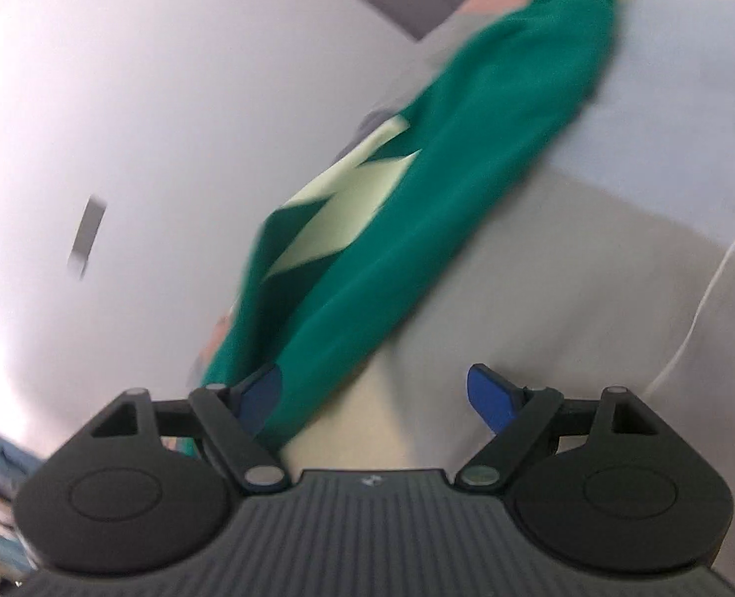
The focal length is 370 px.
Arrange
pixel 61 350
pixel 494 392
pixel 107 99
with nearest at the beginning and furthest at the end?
pixel 494 392 < pixel 107 99 < pixel 61 350

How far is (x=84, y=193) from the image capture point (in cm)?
105.2

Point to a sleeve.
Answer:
[393, 233]

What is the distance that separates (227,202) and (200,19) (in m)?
0.722

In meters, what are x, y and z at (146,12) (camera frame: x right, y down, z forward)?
(-0.818, -1.034, 0.845)

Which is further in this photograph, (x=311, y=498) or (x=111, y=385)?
(x=111, y=385)

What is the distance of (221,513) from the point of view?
0.155 ft

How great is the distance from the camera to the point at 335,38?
1.094 meters

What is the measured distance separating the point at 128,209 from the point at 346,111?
2.930 ft

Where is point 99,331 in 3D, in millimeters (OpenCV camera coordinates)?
(-1152, 148, 1268)

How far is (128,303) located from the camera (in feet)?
4.160

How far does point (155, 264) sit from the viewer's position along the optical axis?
124.5cm

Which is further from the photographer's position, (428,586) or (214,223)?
(214,223)

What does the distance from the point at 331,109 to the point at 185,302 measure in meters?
0.932

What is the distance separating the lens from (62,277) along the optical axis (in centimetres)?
113.4

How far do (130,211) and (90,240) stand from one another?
22.4 cm

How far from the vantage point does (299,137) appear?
3.993ft

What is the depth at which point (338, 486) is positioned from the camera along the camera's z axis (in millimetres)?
56
